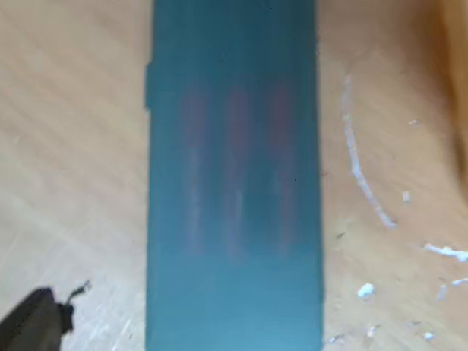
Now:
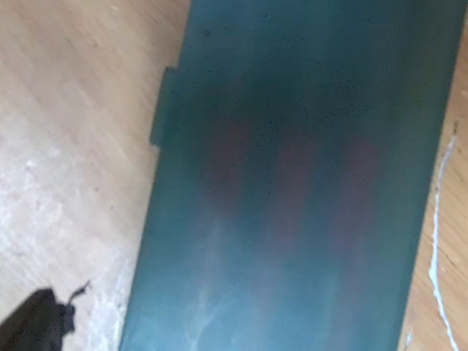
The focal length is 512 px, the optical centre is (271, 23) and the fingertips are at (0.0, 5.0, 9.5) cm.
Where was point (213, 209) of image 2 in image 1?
[190, 144]
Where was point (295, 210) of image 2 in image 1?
[241, 133]
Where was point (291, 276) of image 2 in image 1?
[241, 168]
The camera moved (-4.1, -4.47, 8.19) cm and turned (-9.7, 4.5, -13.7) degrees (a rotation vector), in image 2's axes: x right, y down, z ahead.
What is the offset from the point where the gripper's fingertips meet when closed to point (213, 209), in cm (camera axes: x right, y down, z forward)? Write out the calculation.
In image 1: (190, 144)
Lens distortion: small
Corrected for the turn = (190, 144) rotated by (9.7, -4.5, 13.7) degrees = (135, 30)
Shift in y = 30 − 209 = -179 px
Pixels from centre = 30 − 23 = 7 px
Depth = (focal length × move down − pixels from centre × move ahead) ÷ shift = (512 × (-4.47) − 7 × 8.19) ÷ (-179) = (-2288.64 − 57.33) ÷ (-179) = -2345.97 ÷ (-179) = 13.1 cm
Right of the camera ≈ -1.5 cm
Down from the camera ≈ 4.5 cm
From the fingertips = (right, down, depth) − fingertips = (-1.5, 4.5, 13.1) − (0.0, 5.0, 9.5) = (-1.5, -0.5, 3.6) cm
Would the fingertips close on that exact spot? no
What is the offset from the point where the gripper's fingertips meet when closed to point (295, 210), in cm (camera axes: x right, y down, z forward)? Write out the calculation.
In image 1: (241, 133)
Lens distortion: small
Corrected for the turn = (241, 133) rotated by (9.7, -4.5, 13.7) degrees = (187, 31)
Shift in y = 31 − 210 = -179 px
Pixels from centre = 31 − 23 = 8 px
Depth = (focal length × move down − pixels from centre × move ahead) ÷ shift = (512 × (-4.47) − 8 × 8.19) ÷ (-179) = (-2288.64 − 65.52) ÷ (-179) = -2354.16 ÷ (-179) = 13.2 cm
Right of the camera ≈ 0.6 cm
Down from the camera ≈ 4.5 cm
From the fingertips = (right, down, depth) − fingertips = (0.6, 4.5, 13.2) − (0.0, 5.0, 9.5) = (0.6, -0.5, 3.7) cm
Would the fingertips close on that exact spot? no
